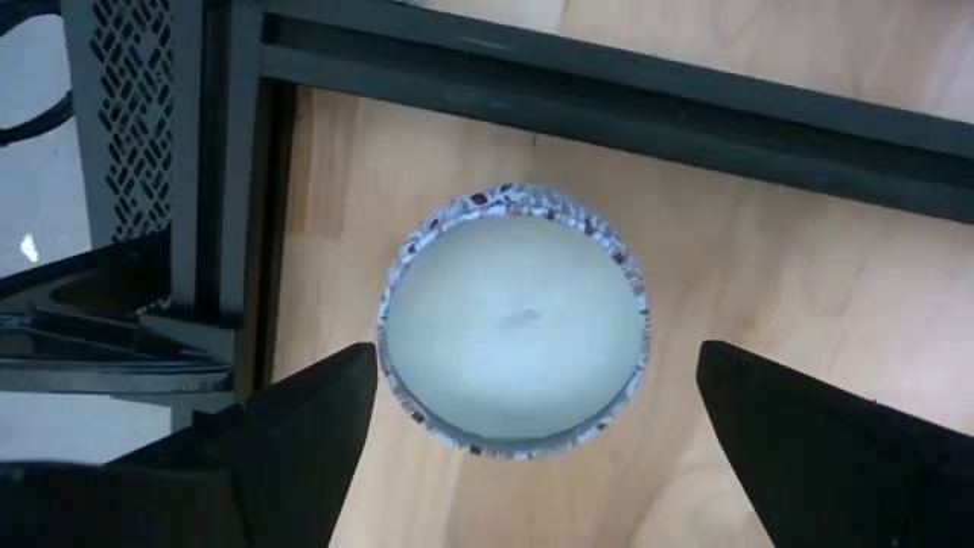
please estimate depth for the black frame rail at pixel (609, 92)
Looks like 4.4 in.

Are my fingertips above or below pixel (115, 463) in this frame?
In the frame, the fingertips are above pixel (115, 463).

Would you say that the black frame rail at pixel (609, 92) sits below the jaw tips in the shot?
No.

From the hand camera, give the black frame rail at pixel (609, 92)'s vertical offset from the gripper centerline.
Moving 2.2 in up aligns it.

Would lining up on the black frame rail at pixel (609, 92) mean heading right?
yes

